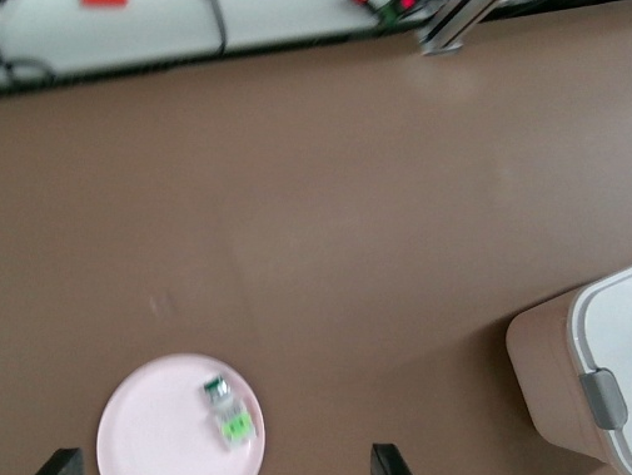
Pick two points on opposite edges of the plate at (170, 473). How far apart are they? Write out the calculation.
Physical size: about 18.7 cm
Edge pixels: (98, 443), (264, 443)
Size in pixels = 264 - 98 = 166 px
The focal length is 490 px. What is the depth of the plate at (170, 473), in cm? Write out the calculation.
Distance = focal length * physical size / size in pixels = 490 * 18.7 / 166 = 55.2 cm
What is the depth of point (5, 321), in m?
0.521
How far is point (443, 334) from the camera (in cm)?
67.1
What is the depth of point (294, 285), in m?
0.621
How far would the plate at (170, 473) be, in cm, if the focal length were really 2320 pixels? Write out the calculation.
Distance = focal length * physical size / size in pixels = 2320 * 18.7 / 166 = 261.3 cm
